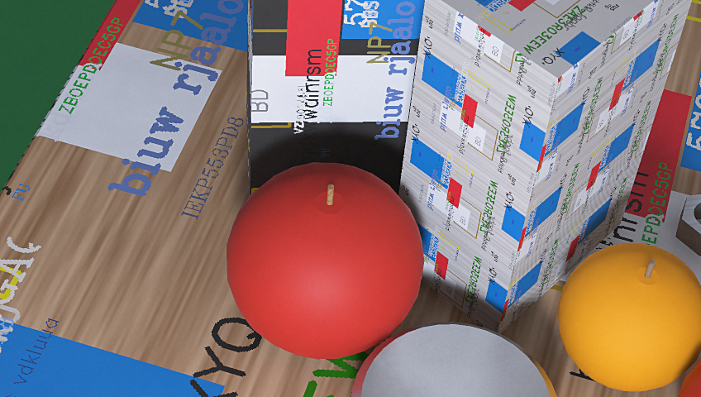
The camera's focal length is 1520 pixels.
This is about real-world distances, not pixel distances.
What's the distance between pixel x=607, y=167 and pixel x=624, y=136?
The straight-line distance between pixel x=607, y=167 and pixel x=624, y=136 is 1.6 cm.
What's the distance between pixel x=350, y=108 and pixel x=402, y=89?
The straight-line distance between pixel x=350, y=108 and pixel x=402, y=89 is 2.4 cm.
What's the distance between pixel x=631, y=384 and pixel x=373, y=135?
The straight-line distance between pixel x=631, y=384 and pixel x=373, y=135 is 15.6 cm.
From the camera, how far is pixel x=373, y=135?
The range from the camera to pixel x=373, y=135 is 67.5 cm.
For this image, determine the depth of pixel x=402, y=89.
The distance from the camera to pixel x=402, y=89 comes out to 65.3 cm.
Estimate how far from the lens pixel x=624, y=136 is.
The distance from the camera to pixel x=624, y=136 comes out to 64.5 cm.
